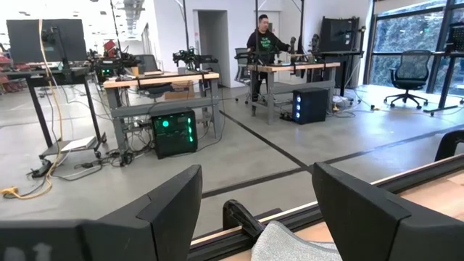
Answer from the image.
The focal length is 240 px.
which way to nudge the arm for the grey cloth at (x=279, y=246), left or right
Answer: My answer: right.
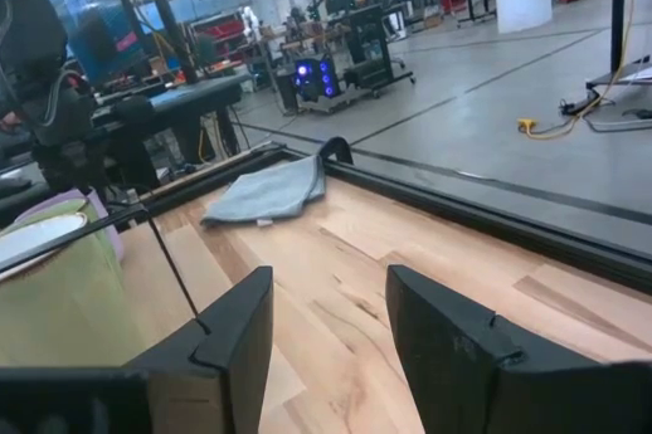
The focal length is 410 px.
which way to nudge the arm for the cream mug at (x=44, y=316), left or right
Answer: My answer: left.
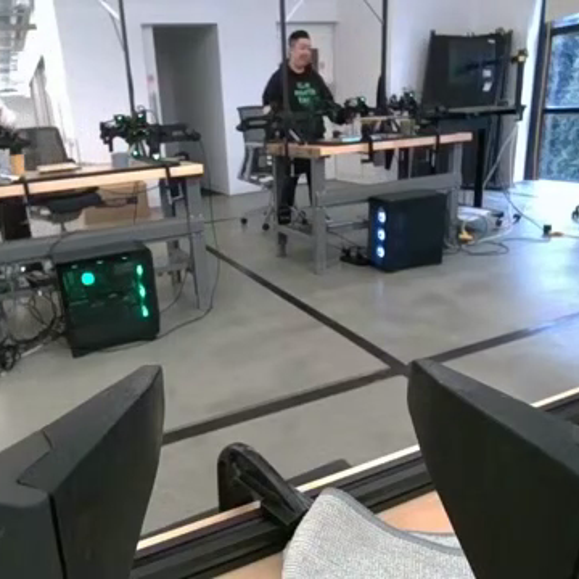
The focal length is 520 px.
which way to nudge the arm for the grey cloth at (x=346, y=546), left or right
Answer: My answer: right.
